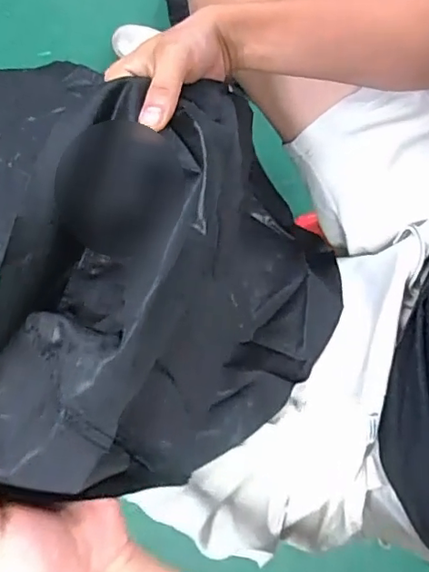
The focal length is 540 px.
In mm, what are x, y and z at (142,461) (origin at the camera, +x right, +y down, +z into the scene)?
(-51, 114, 428)

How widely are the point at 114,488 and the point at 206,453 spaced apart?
0.10m

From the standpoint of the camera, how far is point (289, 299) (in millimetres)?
532

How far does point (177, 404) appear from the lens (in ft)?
1.51

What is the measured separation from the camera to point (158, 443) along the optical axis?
0.44 meters

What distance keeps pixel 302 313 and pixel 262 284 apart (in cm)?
4.9

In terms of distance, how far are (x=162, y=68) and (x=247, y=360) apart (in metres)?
0.26

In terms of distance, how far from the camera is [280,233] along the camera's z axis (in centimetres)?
56.0

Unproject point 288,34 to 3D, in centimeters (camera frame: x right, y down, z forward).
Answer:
(6.0, -20.1, 39.9)

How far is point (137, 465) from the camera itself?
1.401 feet

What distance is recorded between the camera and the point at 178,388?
0.46 meters

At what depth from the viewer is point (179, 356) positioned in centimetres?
47.2

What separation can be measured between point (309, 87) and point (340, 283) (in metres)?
0.20

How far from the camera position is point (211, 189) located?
0.42 metres

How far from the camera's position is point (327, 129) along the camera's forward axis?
1.557 feet

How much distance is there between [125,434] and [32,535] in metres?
0.10

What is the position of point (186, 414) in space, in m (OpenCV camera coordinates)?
(-0.022, 0.092, 0.465)
